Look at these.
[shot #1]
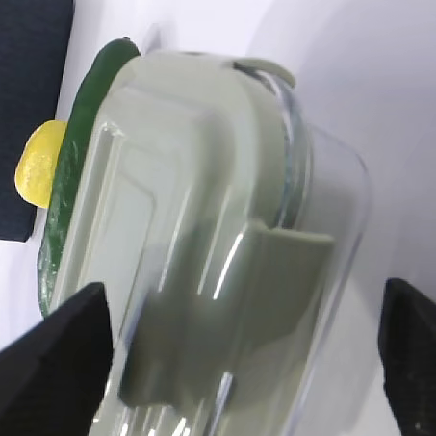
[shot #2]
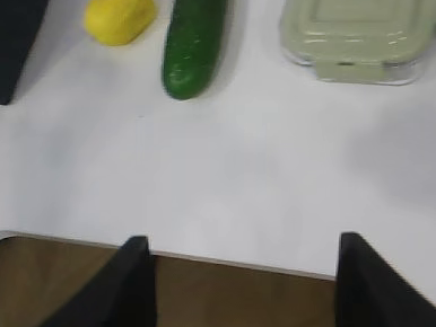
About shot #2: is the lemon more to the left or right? Left.
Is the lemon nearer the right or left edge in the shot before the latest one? Left.
